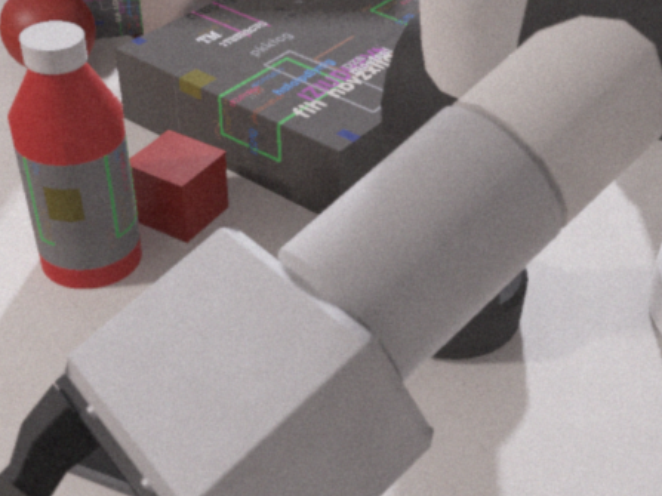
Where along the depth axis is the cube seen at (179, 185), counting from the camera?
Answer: 566 millimeters
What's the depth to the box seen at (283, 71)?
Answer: 644 millimeters
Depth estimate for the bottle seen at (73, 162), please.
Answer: 504 millimeters
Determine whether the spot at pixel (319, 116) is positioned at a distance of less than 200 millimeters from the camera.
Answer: no
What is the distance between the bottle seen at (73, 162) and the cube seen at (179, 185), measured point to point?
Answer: 76 millimeters
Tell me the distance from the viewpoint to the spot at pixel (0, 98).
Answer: 713 millimeters
